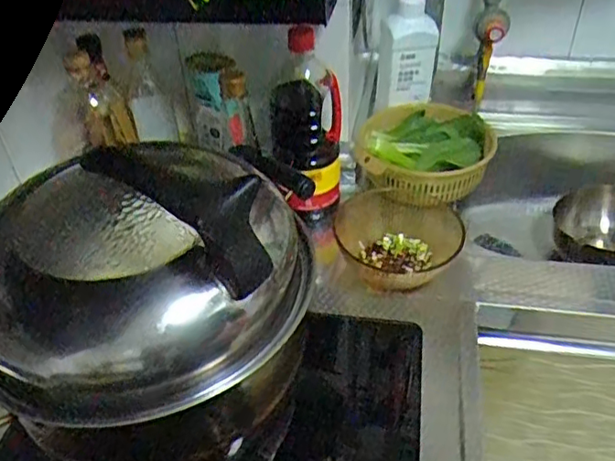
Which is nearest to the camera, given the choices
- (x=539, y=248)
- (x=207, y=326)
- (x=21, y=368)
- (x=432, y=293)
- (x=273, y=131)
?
(x=21, y=368)

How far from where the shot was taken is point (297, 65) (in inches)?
31.22

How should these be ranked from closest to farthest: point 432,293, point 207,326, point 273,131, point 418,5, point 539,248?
point 207,326
point 432,293
point 273,131
point 418,5
point 539,248

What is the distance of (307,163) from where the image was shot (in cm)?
85.9

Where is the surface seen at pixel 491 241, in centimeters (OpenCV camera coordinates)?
(34.8, 2.2, 112.3)

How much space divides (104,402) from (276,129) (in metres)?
0.523

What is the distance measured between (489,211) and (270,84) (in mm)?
535

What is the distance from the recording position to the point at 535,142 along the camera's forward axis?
3.743 feet

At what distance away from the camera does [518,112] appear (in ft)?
3.868

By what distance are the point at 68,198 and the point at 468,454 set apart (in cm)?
45.7

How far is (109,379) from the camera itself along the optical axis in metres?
0.406

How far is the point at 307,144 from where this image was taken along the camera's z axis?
84.4cm

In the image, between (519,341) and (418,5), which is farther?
(418,5)

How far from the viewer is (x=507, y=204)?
3.741 ft

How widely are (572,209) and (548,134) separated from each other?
160mm

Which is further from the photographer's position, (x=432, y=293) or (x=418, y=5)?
(x=418, y=5)

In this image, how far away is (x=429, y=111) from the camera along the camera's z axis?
1.037 m

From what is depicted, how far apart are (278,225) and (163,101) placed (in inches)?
18.57

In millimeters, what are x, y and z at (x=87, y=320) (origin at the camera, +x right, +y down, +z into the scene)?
(-150, 61, 406)

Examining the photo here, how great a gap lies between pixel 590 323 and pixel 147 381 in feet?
1.906

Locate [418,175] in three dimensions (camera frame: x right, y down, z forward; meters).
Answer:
(0.164, -0.082, 0.879)

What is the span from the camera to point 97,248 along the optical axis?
0.408m

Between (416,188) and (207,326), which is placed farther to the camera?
(416,188)
